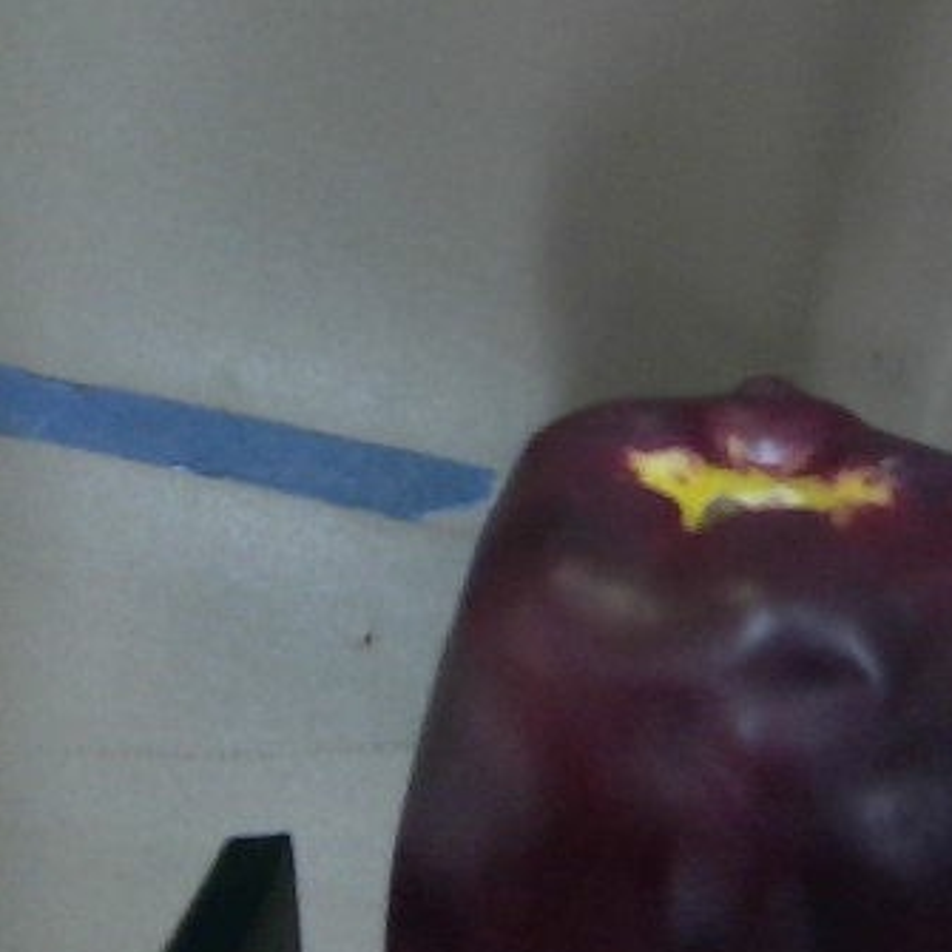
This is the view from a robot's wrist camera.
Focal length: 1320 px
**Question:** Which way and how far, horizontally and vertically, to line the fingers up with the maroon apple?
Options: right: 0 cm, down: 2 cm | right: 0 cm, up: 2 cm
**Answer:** right: 0 cm, up: 2 cm

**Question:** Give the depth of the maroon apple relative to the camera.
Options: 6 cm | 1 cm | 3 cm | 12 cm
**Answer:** 12 cm

